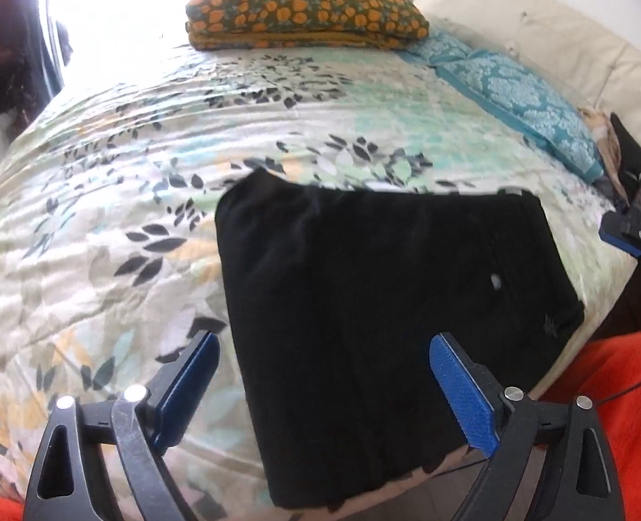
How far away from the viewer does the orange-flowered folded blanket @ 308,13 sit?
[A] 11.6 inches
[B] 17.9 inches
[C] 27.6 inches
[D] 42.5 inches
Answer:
[C] 27.6 inches
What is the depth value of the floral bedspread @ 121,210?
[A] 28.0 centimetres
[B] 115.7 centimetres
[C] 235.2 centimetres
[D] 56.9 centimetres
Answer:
[A] 28.0 centimetres
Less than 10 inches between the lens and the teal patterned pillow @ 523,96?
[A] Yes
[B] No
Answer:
[B] No
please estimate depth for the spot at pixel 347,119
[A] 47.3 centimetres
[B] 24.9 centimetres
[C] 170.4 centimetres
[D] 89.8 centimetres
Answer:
[A] 47.3 centimetres
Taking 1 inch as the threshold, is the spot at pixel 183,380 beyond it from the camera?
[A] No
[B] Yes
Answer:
[B] Yes
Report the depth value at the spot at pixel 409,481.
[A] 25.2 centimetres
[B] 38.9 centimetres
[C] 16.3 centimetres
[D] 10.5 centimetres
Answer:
[C] 16.3 centimetres
